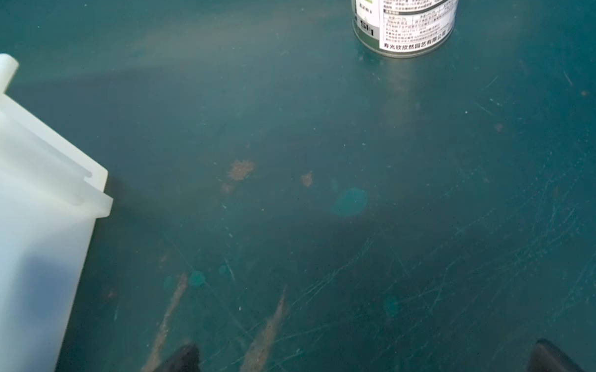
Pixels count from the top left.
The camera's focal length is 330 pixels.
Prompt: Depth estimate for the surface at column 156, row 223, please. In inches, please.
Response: Its depth is about 8.0 in.

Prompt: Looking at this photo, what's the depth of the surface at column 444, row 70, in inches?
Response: I'd say 8.2 in.

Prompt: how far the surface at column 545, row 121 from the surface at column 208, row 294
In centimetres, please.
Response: The distance is about 20.9 cm.

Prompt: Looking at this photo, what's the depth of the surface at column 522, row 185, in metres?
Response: I'd estimate 0.163 m.

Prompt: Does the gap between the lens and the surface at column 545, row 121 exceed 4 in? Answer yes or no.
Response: Yes.

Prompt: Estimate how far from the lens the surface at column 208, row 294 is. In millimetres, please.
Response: It's roughly 177 mm from the lens.

